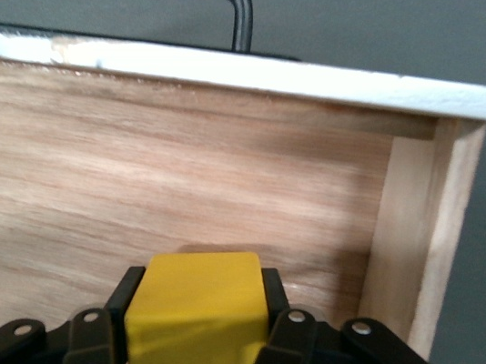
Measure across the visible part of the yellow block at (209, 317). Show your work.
Physical size ≈ 4.7 cm
Edges: (125, 317), (267, 317)
Size in the image = 267 − 125 = 142 px
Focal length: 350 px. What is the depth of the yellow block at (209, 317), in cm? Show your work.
Distance from the camera = focal length × physical size / size in the image = 350 × 4.7 / 142 = 11.6 cm
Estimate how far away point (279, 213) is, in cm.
17.3
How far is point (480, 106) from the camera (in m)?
0.096
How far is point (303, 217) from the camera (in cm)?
17.3
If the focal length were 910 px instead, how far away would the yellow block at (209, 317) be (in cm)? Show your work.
Distance from the camera = focal length × physical size / size in the image = 910 × 4.7 / 142 = 30.1 cm
